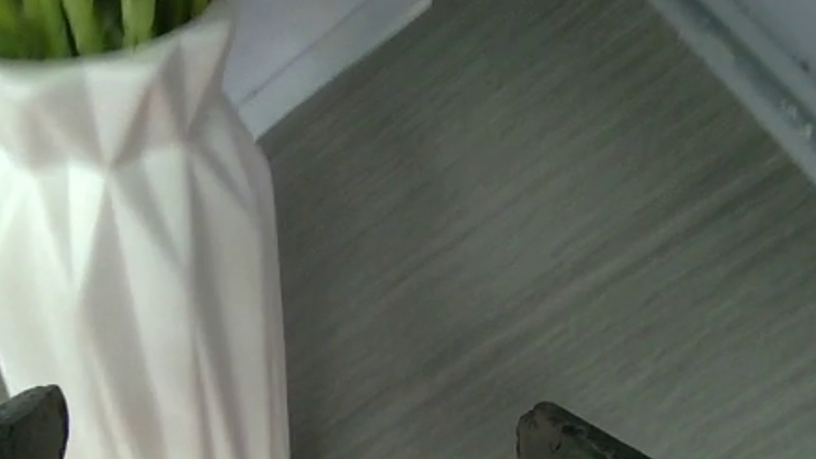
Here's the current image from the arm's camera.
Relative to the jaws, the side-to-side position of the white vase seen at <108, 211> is 36 mm to the left.
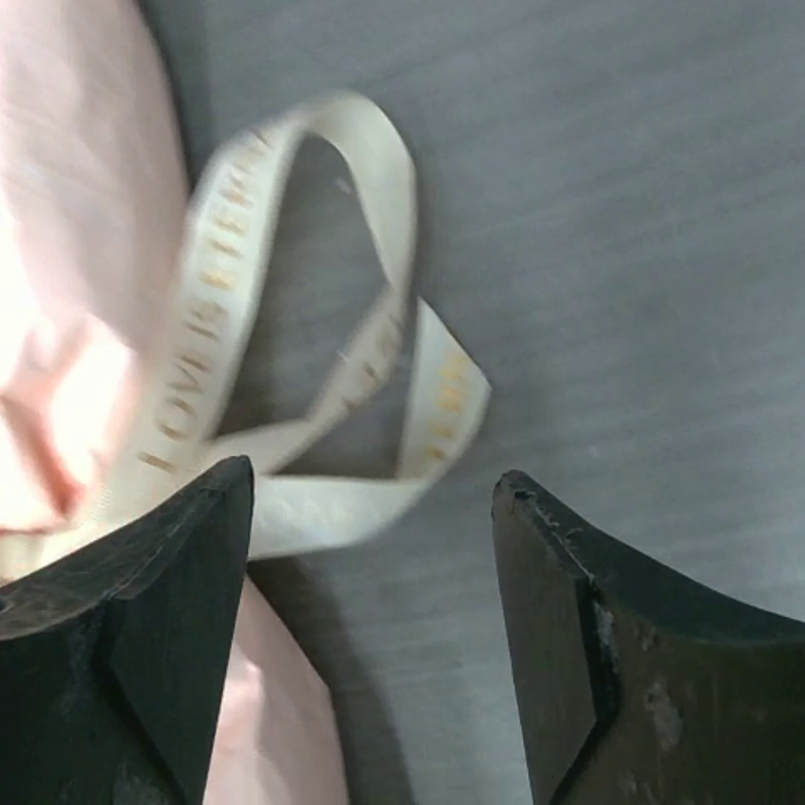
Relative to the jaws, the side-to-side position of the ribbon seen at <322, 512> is 16 mm to the left.
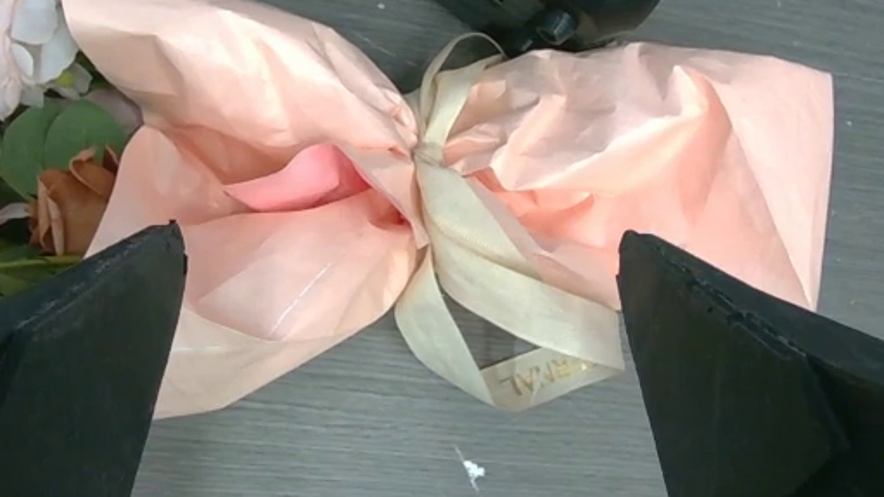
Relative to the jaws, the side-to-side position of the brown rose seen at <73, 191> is 112 mm to the left.
